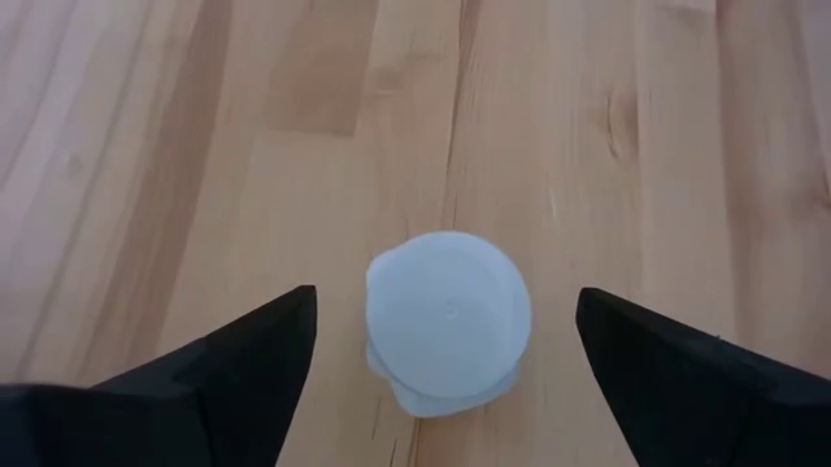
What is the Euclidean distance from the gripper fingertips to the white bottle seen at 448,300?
14 millimeters.

